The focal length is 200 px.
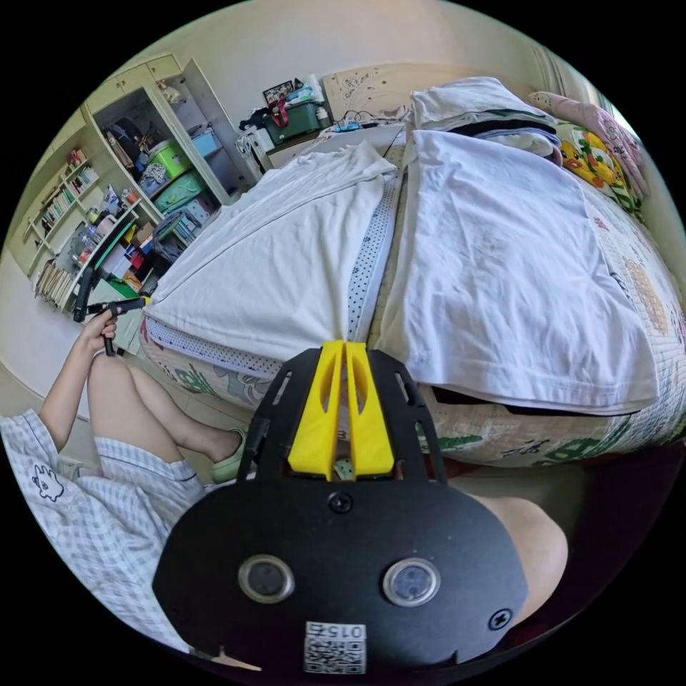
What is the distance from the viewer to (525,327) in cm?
14.0

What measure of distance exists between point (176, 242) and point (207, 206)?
2.696 feet

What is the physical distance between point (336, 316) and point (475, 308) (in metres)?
0.150

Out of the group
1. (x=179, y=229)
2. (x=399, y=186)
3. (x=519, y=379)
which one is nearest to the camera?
(x=519, y=379)

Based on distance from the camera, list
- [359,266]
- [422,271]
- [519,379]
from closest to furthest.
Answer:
[519,379], [422,271], [359,266]

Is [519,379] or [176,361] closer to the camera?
[519,379]

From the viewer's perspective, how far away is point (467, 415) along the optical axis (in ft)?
0.687

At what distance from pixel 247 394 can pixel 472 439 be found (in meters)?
0.389

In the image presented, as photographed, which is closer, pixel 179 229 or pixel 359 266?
pixel 359 266

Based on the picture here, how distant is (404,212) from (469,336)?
288 millimetres

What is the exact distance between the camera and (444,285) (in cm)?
17.7

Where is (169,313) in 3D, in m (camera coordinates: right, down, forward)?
(-0.391, -0.086, 0.347)

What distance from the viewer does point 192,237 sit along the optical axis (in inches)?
74.91

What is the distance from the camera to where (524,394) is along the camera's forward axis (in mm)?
136

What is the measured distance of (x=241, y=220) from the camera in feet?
1.525

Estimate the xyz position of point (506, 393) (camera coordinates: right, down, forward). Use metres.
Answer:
(0.135, 0.035, 0.139)

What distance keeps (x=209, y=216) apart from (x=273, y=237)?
3105 mm

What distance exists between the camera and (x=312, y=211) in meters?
0.355

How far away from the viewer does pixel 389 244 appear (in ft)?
0.950

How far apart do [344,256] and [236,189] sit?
12.415 ft

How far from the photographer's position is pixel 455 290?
0.562ft

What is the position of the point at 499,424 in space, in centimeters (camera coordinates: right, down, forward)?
(18.5, 8.8, 19.8)

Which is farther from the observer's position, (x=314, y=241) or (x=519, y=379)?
(x=314, y=241)
